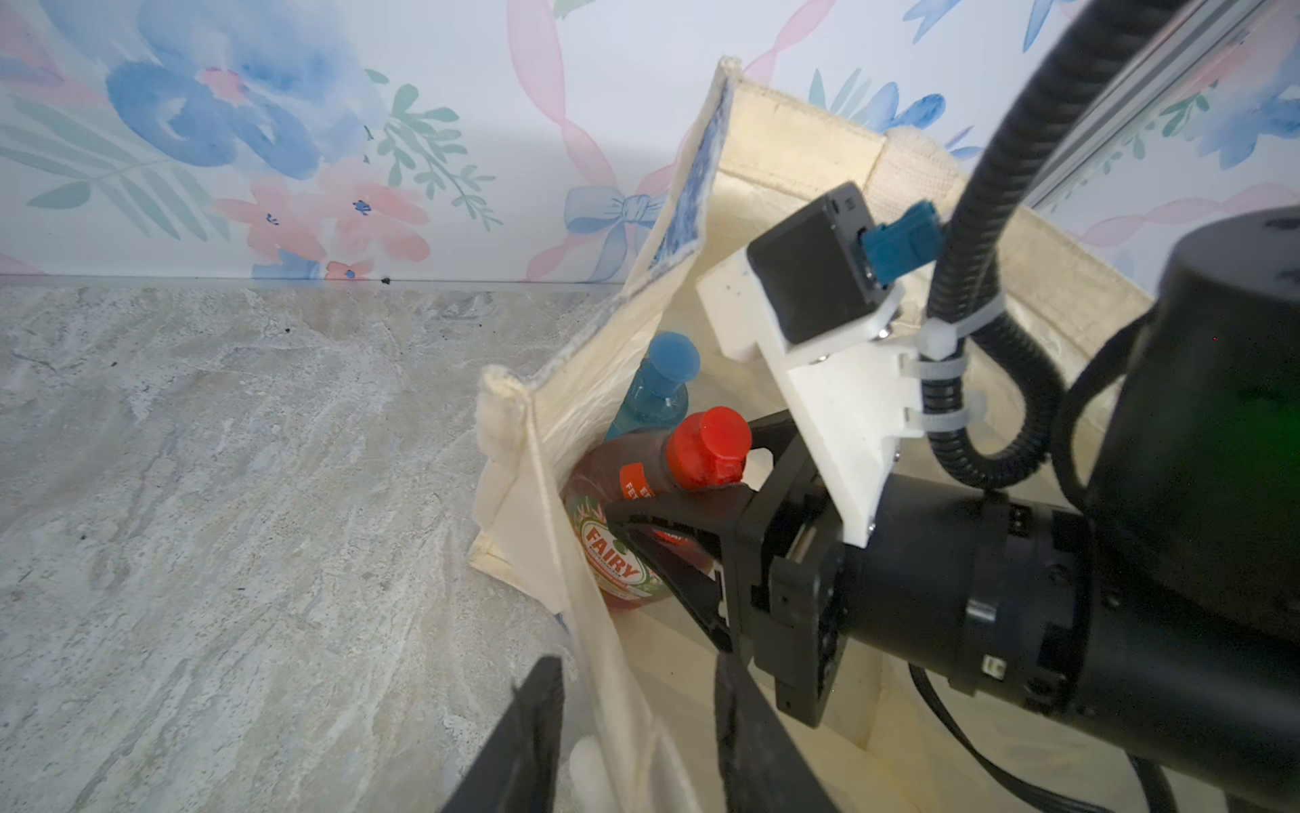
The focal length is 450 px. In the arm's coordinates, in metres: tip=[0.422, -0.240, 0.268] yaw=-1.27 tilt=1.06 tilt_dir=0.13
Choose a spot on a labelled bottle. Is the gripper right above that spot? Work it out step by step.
Labelled bottle: pixel (613, 564)
Spot straight below the gripper: (528, 707)
Offset right in the image ≈ 0.034 m
Offset up in the image ≈ 0.067 m
Image right, in the arm's axes = (cos(yaw), sin(yaw)) = (cos(-1.27), sin(-1.27)) = (0.296, -0.955)
Image up, in the arm's axes = (-sin(yaw), cos(yaw)) = (0.955, 0.296)
Move = offset right × image right + offset up × image up = 0.034 × (0.296, -0.955) + 0.067 × (0.955, 0.296) = (0.074, -0.013) m
Target = tip + move = (0.422, -0.240) + (0.074, -0.013) = (0.496, -0.253) m
Distance to move = √(0.074² + (-0.013)²) = 0.075 m
Lined up (within 0.02 m)? 0.075 ≥ 0.02, so no
